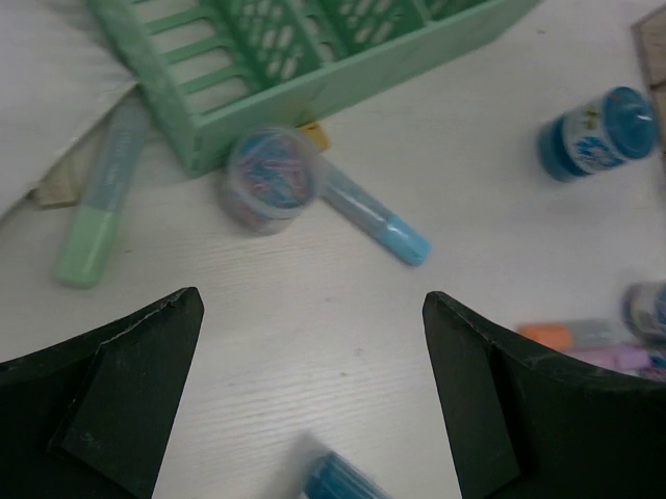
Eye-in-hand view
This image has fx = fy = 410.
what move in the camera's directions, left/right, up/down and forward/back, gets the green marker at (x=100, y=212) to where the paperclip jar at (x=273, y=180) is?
Right 10.4 cm, up 2.1 cm and forward 0.8 cm

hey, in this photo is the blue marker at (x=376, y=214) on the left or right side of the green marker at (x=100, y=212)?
Right

